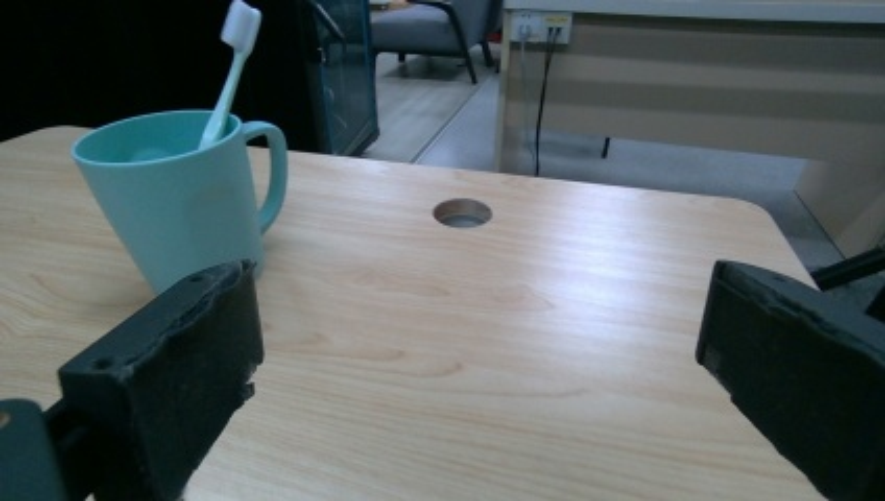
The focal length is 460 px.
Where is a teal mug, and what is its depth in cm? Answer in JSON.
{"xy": [174, 191], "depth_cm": 23.6}
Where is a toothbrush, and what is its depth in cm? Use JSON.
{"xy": [238, 30], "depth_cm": 27.1}
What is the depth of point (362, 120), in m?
1.92
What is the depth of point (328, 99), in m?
1.55
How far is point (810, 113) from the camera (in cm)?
118.8
